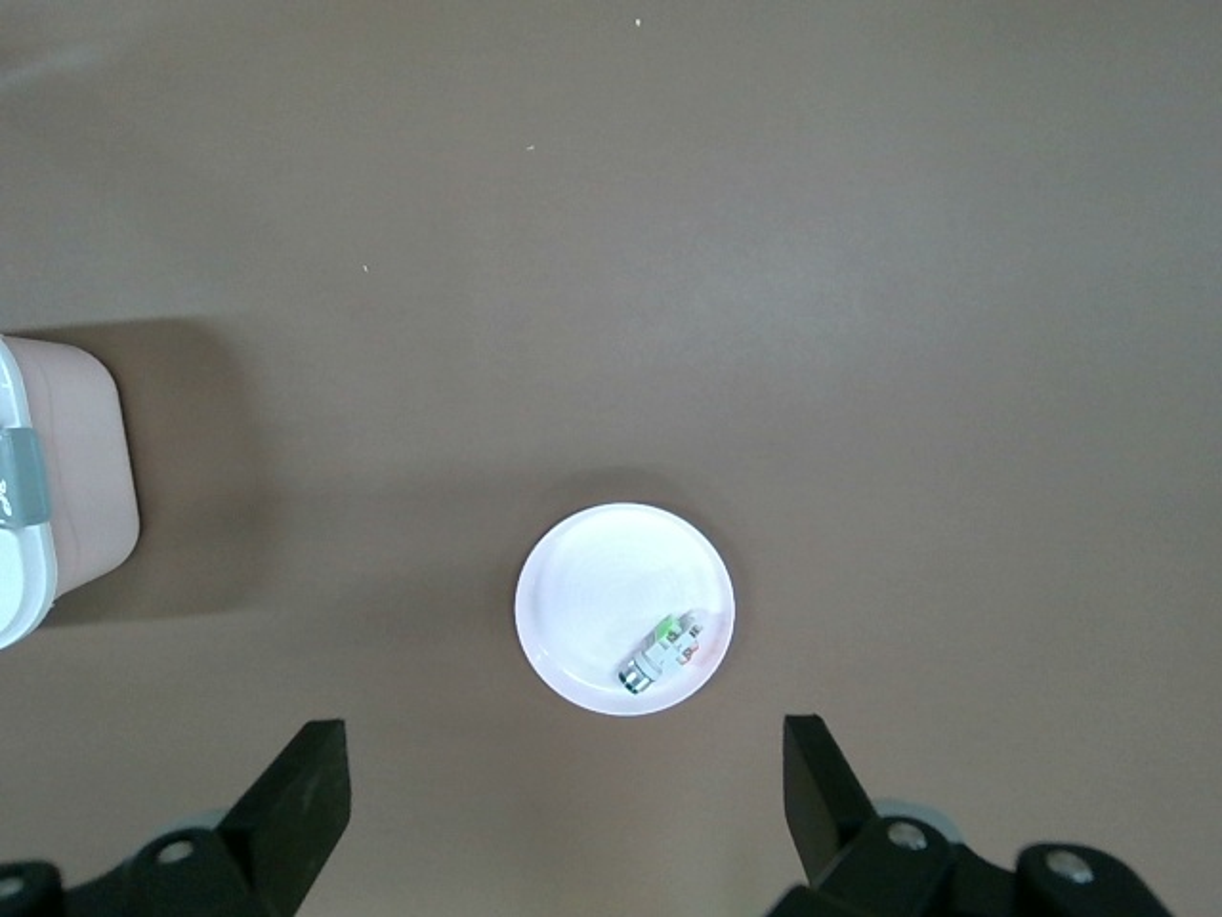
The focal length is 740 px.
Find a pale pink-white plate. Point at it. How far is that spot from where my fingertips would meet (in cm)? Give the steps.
Where the fingertips would meet: at (566, 730), depth ≈ 16.4 cm
Pale pink-white plate: at (585, 614), depth ≈ 63.5 cm
Ahead = object depth − fingertip depth = 63.5 − 16.4 = 47.1 cm
Right of the fingertips ≈ -1.5 cm
Down from the fingertips ≈ 7.1 cm
Total distance = √(ahead² + right² + down²) = √(47.1² + (-1.5)² + 7.1²) = 47.7 cm
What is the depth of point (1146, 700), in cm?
63.6
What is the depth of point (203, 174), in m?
0.607
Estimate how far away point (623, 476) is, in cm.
62.6
